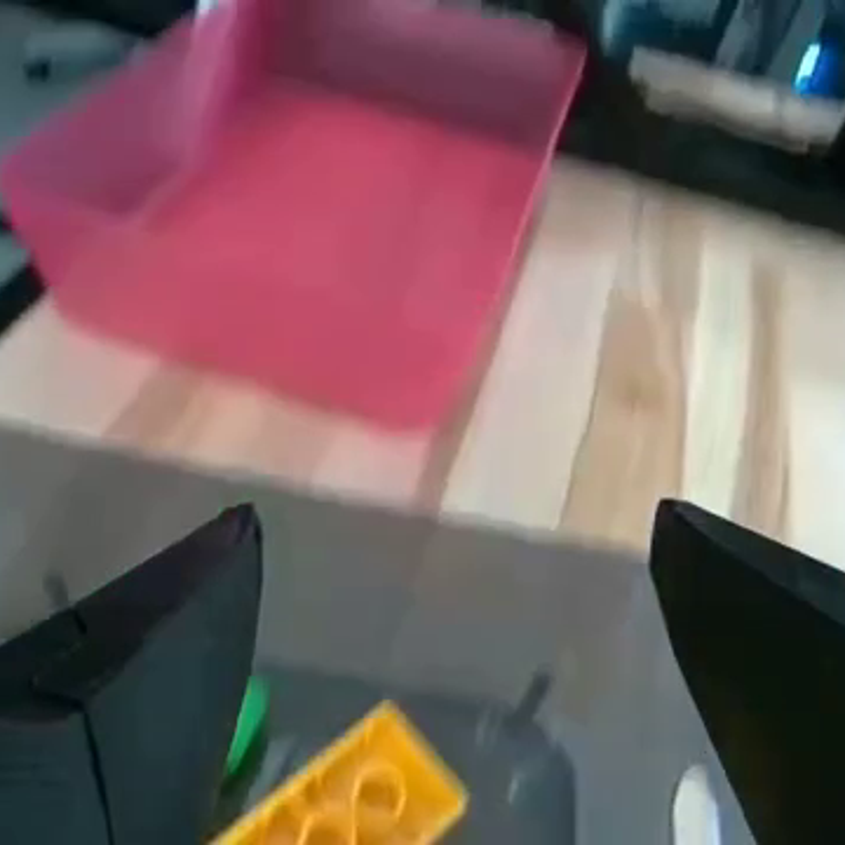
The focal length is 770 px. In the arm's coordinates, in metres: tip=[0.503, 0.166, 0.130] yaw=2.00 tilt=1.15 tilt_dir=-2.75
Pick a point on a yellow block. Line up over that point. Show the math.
Yellow block: pixel (348, 787)
Where the gripper would land: (405, 816)
Offset right in the picture ≈ -0.015 m
Offset up in the picture ≈ 0.007 m
Picture right, in the arm's axes = (cos(yaw), sin(yaw)) = (cos(2.00), sin(2.00)) = (-0.416, 0.909)
Picture up, in the arm's axes = (-sin(yaw), cos(yaw)) = (-0.909, -0.416)
Move = offset right × picture right + offset up × picture up = -0.015 × (-0.416, 0.909) + 0.007 × (-0.909, -0.416) = (0.000, -0.017) m
Goal = tip + move = (0.503, 0.166) + (0.000, -0.017) = (0.503, 0.149) m
Distance to move = √(0.000² + (-0.017)²) = 0.017 m
Lined up before moving (within 0.02 m)? 0.017 < 0.02, so yes
